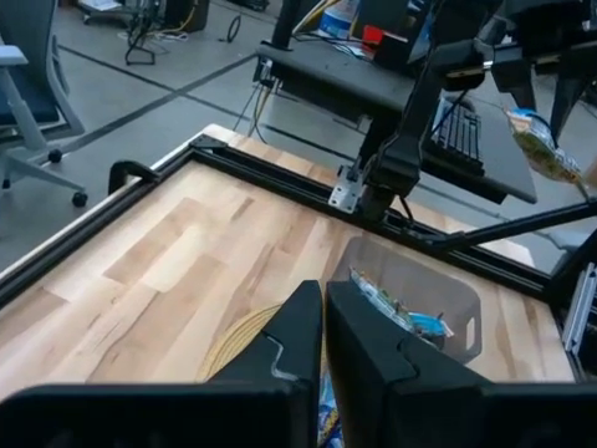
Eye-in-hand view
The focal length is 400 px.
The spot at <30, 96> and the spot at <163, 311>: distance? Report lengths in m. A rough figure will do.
1.36m.
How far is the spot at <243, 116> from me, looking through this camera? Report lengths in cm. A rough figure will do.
306cm.
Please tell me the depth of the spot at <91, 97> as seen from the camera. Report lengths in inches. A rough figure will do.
104in.
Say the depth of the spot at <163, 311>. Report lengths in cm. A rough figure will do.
49cm.
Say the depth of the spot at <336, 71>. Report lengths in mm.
1045mm.
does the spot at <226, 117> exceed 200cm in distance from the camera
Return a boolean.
True
